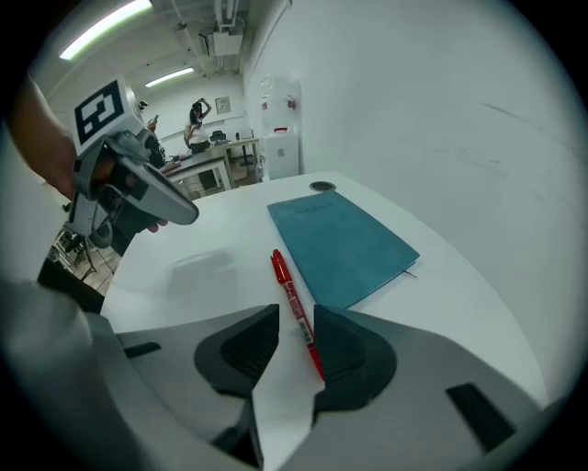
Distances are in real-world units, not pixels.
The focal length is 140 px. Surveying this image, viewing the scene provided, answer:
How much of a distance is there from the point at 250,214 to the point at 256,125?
3.485 m

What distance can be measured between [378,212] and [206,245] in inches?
12.76

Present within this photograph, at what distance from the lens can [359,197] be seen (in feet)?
0.986

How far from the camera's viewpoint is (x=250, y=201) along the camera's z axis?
29.8 cm

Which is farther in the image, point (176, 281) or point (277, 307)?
point (176, 281)

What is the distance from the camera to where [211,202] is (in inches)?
12.16

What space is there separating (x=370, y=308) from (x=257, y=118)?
135.01 inches

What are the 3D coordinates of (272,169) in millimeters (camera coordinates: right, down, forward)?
(-198, -577, 1127)

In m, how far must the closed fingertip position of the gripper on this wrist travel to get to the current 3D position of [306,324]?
0.032

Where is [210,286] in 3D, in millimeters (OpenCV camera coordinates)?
(-102, 61, 147)

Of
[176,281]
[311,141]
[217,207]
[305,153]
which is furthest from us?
[305,153]

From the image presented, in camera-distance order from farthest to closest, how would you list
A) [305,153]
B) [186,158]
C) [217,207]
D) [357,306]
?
[186,158] > [305,153] > [217,207] > [357,306]

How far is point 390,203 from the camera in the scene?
0.925ft

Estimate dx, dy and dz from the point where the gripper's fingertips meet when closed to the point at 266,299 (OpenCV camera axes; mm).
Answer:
(-23, 14, 31)

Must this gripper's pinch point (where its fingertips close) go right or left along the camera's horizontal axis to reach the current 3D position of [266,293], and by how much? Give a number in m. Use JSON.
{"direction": "left", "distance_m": 0.024}

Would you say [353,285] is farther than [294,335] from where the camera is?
Yes

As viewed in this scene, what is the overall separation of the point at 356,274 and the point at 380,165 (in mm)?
530

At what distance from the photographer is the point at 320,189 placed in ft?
1.083

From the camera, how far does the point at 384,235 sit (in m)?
0.185

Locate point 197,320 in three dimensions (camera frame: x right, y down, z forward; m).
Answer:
(-0.104, 0.090, 0.116)

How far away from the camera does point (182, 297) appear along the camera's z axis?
0.437ft

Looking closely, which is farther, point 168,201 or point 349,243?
point 349,243

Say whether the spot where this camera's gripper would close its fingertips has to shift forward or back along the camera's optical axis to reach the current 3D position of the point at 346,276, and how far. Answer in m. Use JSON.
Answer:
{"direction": "forward", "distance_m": 0.036}

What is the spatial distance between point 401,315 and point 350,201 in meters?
0.212

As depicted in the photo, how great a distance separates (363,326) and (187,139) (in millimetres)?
3346

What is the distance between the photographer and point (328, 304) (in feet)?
0.395

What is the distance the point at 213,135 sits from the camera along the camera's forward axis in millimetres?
3586
